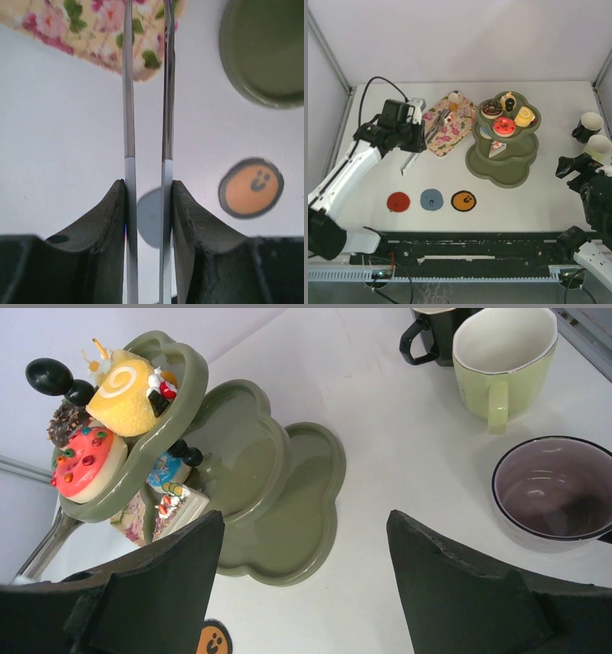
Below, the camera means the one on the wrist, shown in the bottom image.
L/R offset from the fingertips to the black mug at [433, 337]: Right: 6 in.
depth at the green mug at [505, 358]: 13 in.
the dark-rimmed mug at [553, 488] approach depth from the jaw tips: 4 in.
